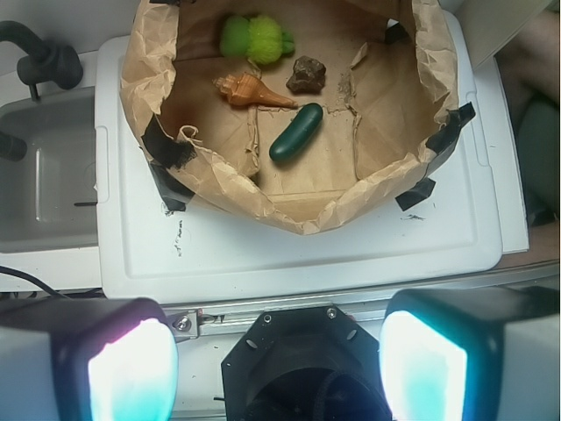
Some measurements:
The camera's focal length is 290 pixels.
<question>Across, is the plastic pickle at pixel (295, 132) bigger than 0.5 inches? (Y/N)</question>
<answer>Y.</answer>
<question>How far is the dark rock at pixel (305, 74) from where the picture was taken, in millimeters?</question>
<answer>278 millimeters.</answer>
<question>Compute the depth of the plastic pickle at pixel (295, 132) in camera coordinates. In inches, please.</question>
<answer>11.0 inches.</answer>
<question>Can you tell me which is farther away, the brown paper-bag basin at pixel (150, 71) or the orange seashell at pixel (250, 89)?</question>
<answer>The orange seashell.</answer>
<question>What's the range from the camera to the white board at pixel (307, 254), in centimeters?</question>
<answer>28.5 centimeters.</answer>
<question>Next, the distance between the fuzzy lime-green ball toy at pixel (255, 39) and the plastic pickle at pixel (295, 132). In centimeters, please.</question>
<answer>9.8 centimeters.</answer>
